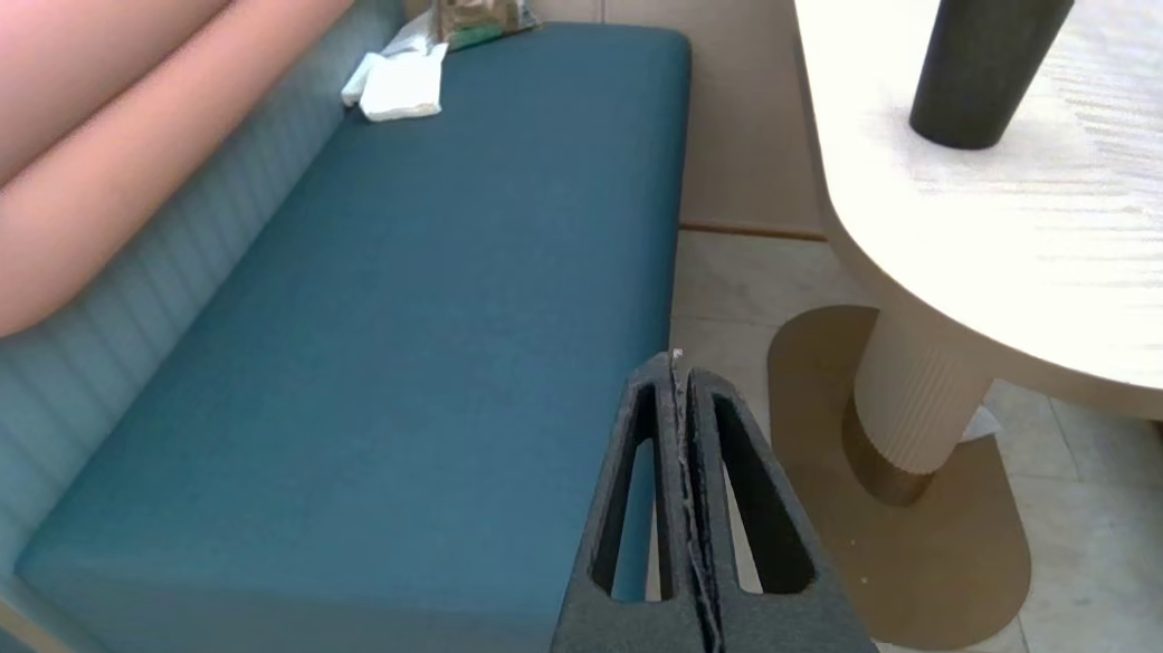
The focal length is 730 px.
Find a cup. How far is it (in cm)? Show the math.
Location: (981, 69)
Endpoints: (928, 50), (1032, 79)
Size in pixels = sqrt((1032 - 928)**2 + (79 - 50)**2) = 108 px
True size ~ 6.5 cm
Depth = focal length * true size / size in pixels = 730 * 6.5 / 108 = 43.9 cm
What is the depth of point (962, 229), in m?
0.42
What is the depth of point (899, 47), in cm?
58.9
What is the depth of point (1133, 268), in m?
0.40
